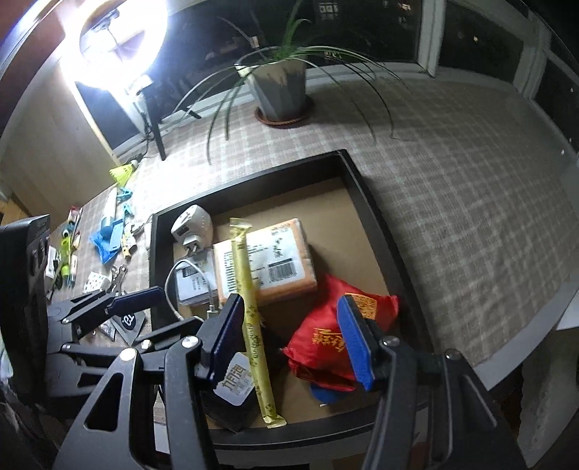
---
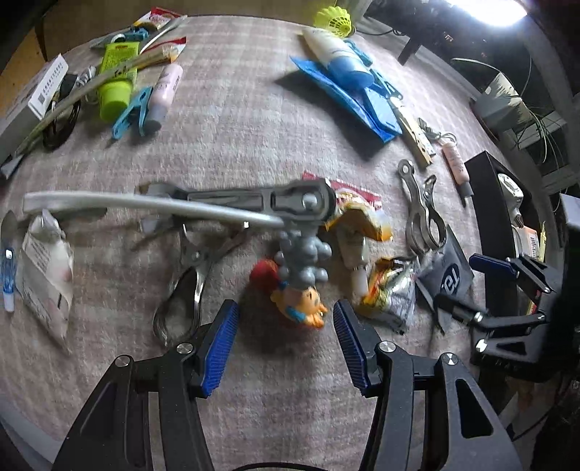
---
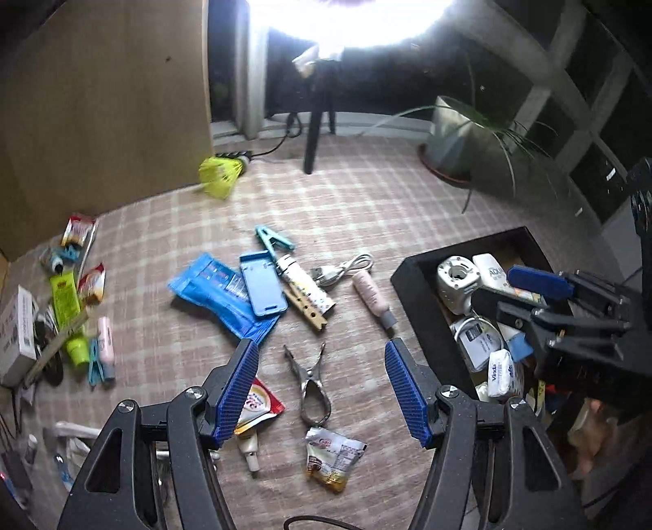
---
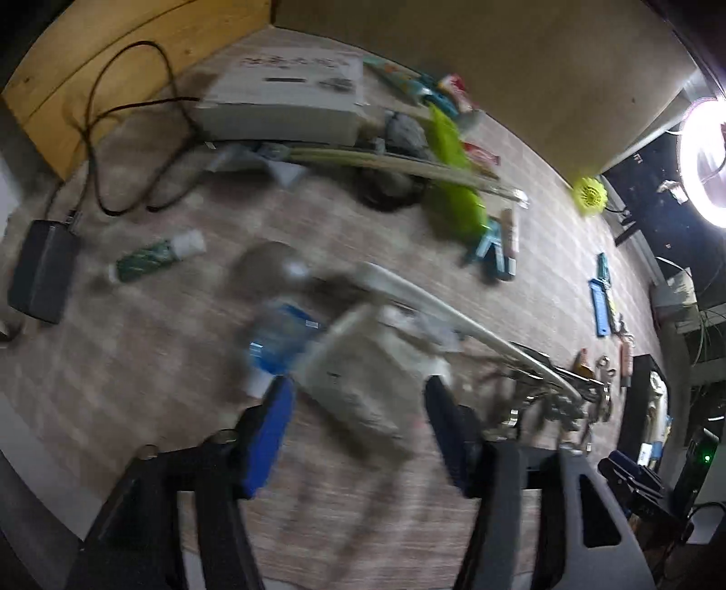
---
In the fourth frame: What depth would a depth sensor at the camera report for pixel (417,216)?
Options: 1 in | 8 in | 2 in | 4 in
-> 8 in
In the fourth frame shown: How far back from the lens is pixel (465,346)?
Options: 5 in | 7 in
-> 7 in
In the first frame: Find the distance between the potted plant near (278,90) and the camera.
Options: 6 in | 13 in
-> 13 in
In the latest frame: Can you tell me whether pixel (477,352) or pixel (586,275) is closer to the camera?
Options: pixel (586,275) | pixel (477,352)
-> pixel (477,352)
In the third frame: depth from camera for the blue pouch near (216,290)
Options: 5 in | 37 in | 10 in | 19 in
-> 10 in
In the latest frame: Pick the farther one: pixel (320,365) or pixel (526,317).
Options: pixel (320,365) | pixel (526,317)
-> pixel (526,317)
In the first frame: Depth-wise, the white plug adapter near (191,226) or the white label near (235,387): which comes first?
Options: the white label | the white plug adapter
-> the white label
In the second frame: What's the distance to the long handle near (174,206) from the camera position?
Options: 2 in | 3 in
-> 3 in
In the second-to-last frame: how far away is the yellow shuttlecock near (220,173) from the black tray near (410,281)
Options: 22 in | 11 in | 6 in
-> 11 in
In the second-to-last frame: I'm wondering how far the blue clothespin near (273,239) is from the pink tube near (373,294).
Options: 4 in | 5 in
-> 5 in
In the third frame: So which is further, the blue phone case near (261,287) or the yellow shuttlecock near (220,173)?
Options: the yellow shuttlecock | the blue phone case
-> the yellow shuttlecock
